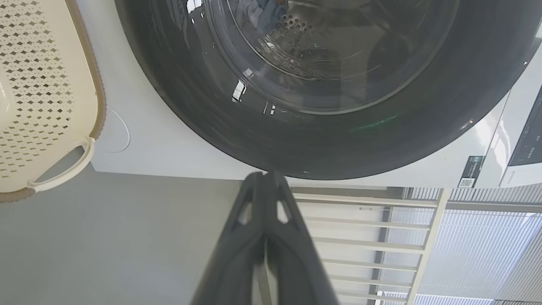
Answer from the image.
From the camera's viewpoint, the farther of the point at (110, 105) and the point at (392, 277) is the point at (392, 277).
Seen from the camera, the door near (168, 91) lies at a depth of 403 mm.
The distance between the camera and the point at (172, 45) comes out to 369 mm.
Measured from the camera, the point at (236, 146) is 438 mm away.
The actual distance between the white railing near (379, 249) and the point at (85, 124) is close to 1423 mm.
